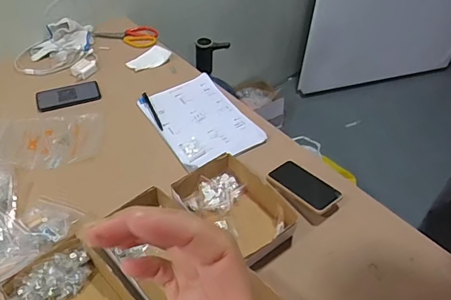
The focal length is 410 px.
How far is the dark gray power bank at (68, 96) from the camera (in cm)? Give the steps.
Opposite edges: (36, 103), (99, 89)
Actual span across the line of sight ≈ 17.4 cm
Span in pixels = sqrt((99 - 36)^2 + (103 - 89)^2) = 65 px
Depth = focal length * actual span / span in pixels = 410 * 17.4 / 65 = 109.8 cm
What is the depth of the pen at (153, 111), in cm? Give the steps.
Opposite edges: (142, 93), (161, 130)
Actual span across the line of sight ≈ 10.8 cm
Span in pixels = sqrt((161 - 142)^2 + (130 - 93)^2) = 42 px
Depth = focal length * actual span / span in pixels = 410 * 10.8 / 42 = 105.4 cm
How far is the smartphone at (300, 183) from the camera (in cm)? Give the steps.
Opposite edges: (279, 165), (332, 205)
Actual span across the line of sight ≈ 14.1 cm
Span in pixels = sqrt((332 - 279)^2 + (205 - 165)^2) = 66 px
Depth = focal length * actual span / span in pixels = 410 * 14.1 / 66 = 87.6 cm
